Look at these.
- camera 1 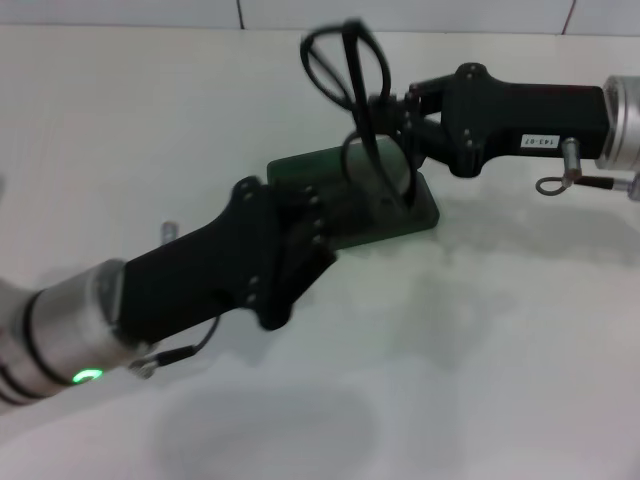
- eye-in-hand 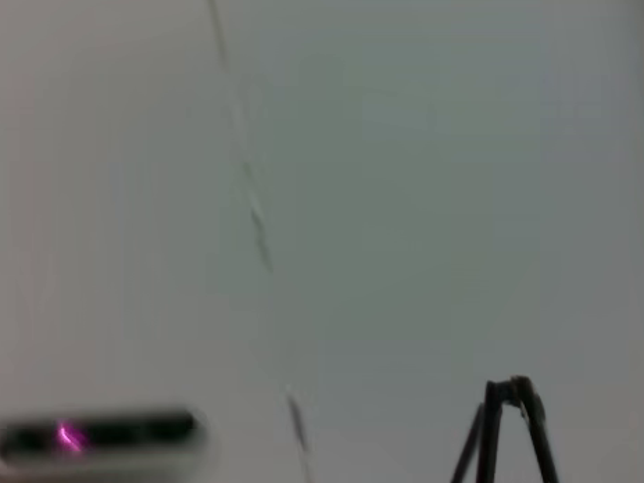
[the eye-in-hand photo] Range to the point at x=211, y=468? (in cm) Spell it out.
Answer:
seventy-two centimetres
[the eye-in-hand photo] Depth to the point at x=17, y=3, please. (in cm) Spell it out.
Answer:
sixty-nine centimetres
